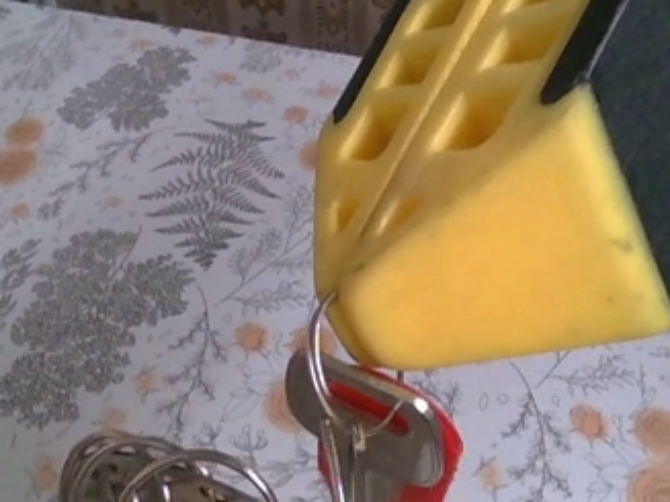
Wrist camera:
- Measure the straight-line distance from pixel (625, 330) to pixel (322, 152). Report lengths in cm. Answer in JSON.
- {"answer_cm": 5.1}
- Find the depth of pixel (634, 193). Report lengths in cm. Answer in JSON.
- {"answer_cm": 9.4}
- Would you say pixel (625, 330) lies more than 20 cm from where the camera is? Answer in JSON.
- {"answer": false}
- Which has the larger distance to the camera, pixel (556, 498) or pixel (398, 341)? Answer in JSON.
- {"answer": "pixel (556, 498)"}
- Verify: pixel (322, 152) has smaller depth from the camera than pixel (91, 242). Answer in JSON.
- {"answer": true}
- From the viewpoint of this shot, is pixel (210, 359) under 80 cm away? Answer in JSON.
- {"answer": true}
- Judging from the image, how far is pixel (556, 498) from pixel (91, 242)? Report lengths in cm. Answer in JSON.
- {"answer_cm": 33.8}
